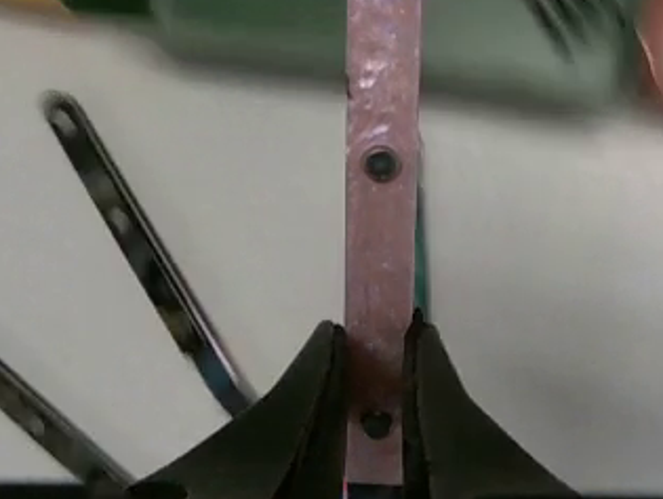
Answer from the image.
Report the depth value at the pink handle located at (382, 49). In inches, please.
4.9 in
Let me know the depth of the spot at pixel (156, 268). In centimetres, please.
31.6 cm
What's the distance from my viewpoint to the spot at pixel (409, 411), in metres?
0.105 m
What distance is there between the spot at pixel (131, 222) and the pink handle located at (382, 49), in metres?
0.214 m
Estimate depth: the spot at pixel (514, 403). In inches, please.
11.2 in
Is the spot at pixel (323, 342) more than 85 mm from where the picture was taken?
Yes
